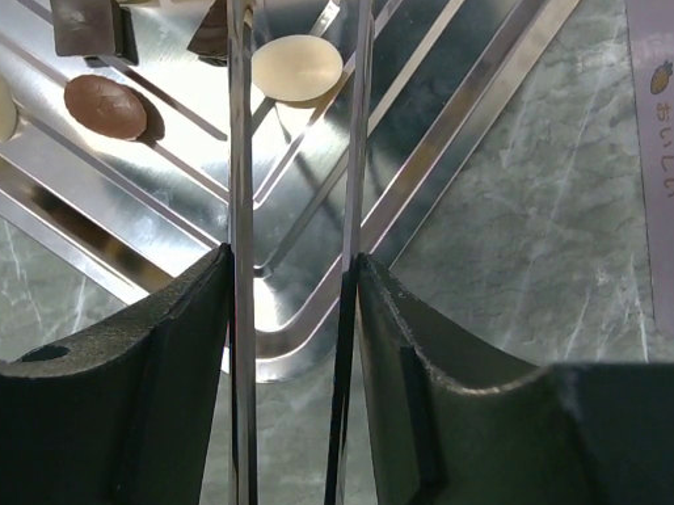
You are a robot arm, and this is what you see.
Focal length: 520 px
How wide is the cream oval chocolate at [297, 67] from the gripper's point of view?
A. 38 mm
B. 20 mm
A. 38 mm
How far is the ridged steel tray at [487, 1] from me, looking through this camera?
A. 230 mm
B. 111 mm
A. 230 mm
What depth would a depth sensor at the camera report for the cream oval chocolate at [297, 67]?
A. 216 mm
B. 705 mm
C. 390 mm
A. 216 mm
